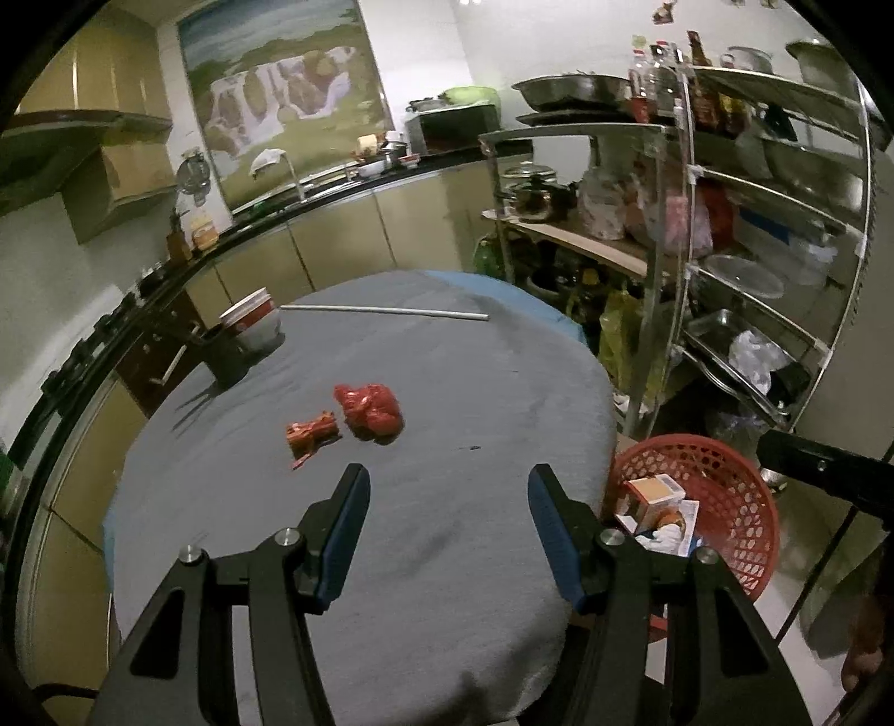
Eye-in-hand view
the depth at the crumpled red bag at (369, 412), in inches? It's 14.7 inches away.
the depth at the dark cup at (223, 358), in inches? It's 21.3 inches away.
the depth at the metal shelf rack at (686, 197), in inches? It's 16.0 inches away.
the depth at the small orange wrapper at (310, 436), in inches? It's 15.2 inches away.
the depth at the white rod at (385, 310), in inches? It's 24.6 inches away.
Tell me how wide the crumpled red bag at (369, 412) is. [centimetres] About 6.8 centimetres.
